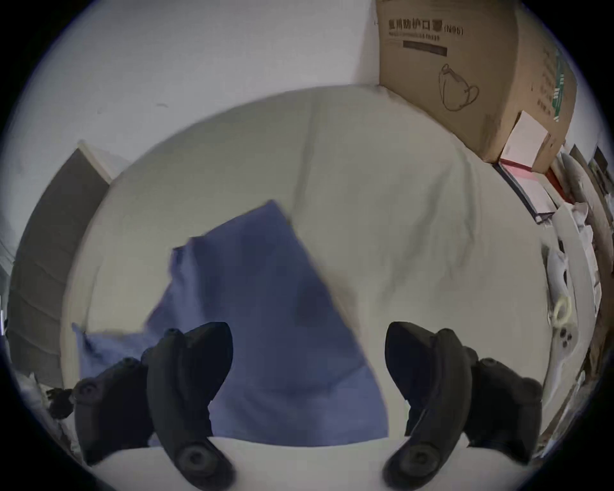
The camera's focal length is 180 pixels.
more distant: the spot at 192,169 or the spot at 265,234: spot at 192,169
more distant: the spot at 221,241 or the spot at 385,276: spot at 221,241
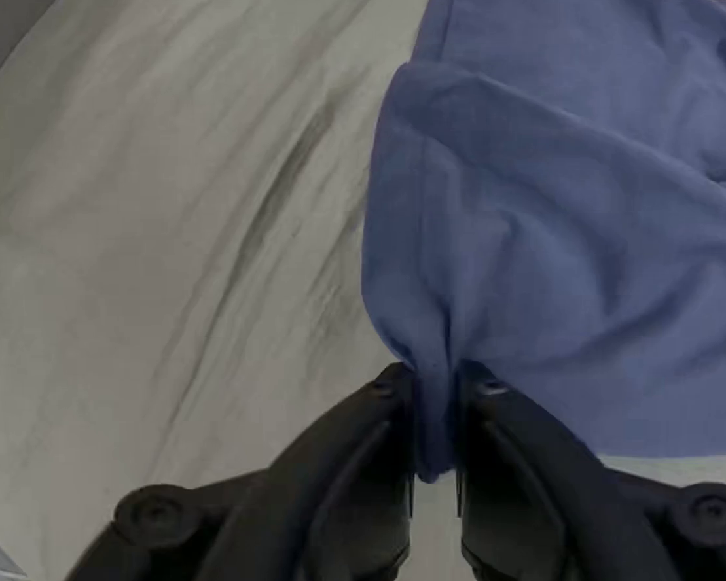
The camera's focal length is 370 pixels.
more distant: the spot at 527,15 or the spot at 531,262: spot at 527,15
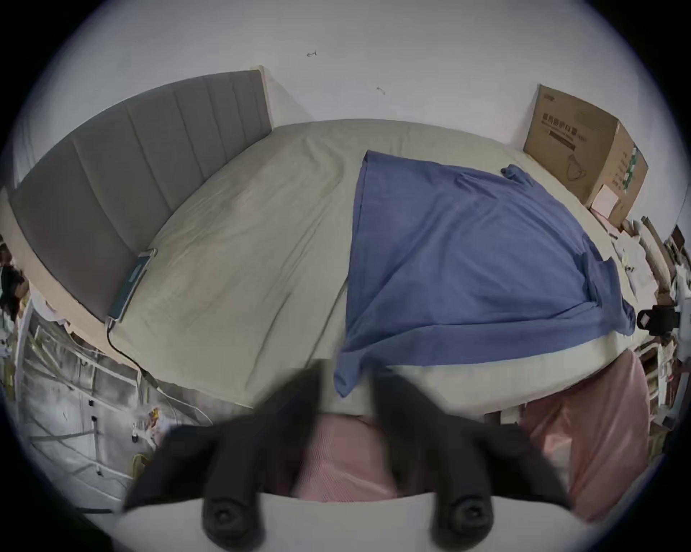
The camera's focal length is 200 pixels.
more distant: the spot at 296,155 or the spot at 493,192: spot at 296,155
